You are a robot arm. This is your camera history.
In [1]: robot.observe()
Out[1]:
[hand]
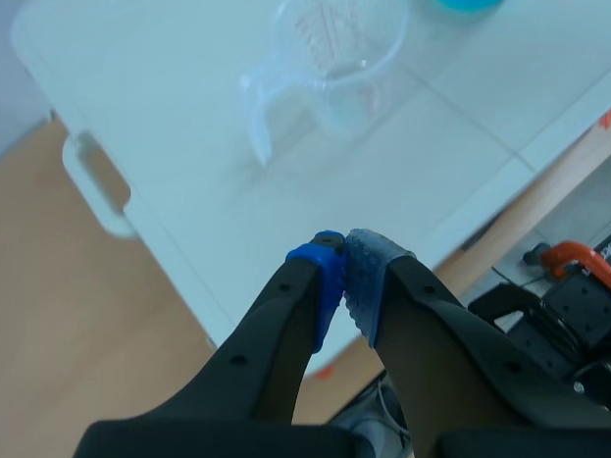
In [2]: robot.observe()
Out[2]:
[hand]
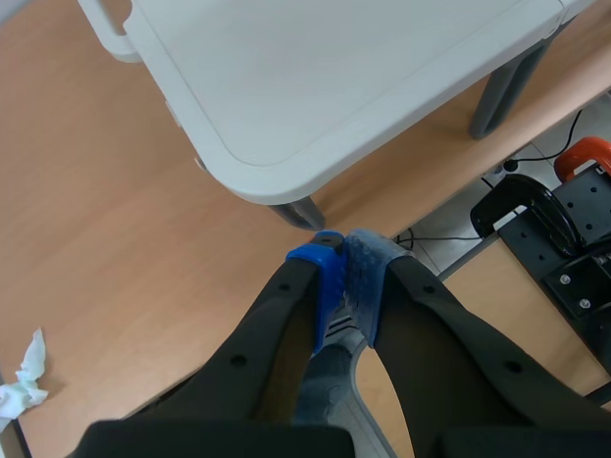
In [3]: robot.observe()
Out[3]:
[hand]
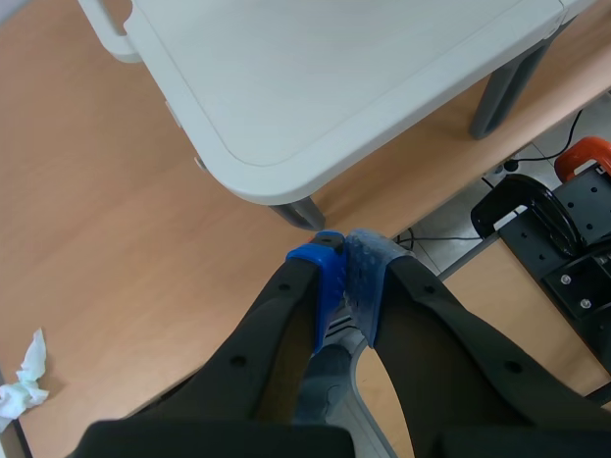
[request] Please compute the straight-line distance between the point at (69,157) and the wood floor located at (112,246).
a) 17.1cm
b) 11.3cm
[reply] a
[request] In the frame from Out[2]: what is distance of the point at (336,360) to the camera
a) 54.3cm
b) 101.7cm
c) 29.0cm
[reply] b
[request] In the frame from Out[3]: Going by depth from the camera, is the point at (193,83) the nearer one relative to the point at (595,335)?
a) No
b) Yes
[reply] b
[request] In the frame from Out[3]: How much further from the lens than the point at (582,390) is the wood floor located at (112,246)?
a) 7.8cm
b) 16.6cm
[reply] b
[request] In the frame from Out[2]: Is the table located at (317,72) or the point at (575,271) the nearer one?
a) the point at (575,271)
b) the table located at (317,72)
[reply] b
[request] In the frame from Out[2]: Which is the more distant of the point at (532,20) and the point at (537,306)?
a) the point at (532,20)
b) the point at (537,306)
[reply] b
